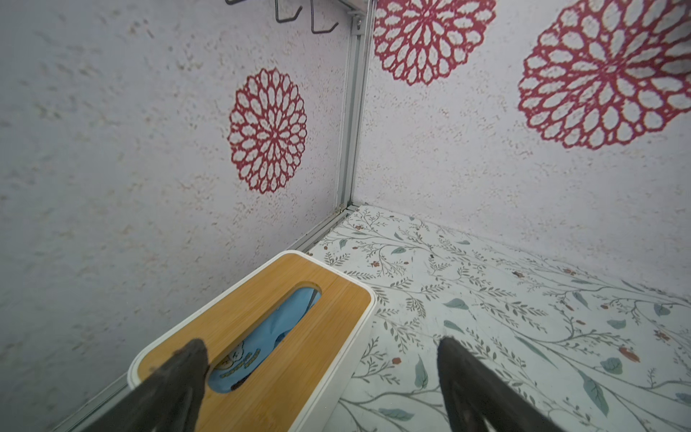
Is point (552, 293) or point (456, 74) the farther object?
point (456, 74)

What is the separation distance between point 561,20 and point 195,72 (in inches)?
20.09

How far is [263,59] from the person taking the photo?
1.045 feet

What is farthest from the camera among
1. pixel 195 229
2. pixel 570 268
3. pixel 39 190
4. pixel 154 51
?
pixel 570 268

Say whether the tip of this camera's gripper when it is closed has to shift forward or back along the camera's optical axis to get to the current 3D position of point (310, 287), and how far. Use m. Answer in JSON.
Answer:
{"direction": "forward", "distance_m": 0.152}

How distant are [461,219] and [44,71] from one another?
60.2cm

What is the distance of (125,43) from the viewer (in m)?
0.20

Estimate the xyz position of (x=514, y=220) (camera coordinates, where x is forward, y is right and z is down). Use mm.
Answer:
(464, 365, 12)

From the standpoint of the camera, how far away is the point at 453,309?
0.31 metres

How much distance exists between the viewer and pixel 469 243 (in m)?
0.44

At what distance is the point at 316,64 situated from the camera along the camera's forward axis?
41.3cm

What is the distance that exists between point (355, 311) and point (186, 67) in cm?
27.7

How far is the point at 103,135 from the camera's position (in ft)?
0.66

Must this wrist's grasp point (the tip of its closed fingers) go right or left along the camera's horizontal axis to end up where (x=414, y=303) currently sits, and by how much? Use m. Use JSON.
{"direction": "right", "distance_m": 0.115}

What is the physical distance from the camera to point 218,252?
1.109ft

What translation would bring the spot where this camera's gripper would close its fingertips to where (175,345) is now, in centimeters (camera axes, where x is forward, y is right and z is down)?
(8.7, -11.1, 4.1)

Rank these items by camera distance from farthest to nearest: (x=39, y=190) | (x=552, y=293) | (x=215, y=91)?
(x=552, y=293), (x=215, y=91), (x=39, y=190)

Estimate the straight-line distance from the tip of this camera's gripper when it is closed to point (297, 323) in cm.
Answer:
12.1

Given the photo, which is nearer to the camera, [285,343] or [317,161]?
[285,343]

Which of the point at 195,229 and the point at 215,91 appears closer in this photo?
the point at 215,91

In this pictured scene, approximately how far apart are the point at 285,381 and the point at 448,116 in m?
0.49

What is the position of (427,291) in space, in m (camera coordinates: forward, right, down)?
(0.331, 0.140, 0.101)

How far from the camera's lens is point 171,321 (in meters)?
0.30

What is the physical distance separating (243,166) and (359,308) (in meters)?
0.23

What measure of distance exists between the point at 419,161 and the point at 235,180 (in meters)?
0.38

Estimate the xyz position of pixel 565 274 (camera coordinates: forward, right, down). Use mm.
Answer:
(380, 378, 89)

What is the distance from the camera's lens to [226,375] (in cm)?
17.4
